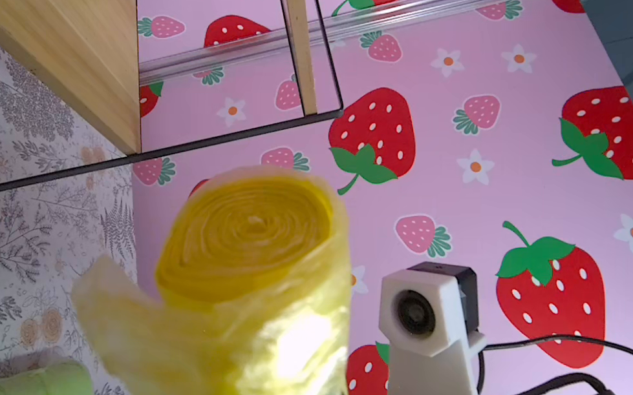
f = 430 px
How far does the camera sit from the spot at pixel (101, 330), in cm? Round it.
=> 8 centimetres
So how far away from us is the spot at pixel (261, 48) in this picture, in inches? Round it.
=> 33 inches
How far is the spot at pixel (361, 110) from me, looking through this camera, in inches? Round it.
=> 33 inches
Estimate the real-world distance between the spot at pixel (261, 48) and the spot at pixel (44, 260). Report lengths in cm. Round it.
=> 54 centimetres
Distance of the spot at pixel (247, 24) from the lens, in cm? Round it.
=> 80 centimetres
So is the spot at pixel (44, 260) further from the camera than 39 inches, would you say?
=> nope
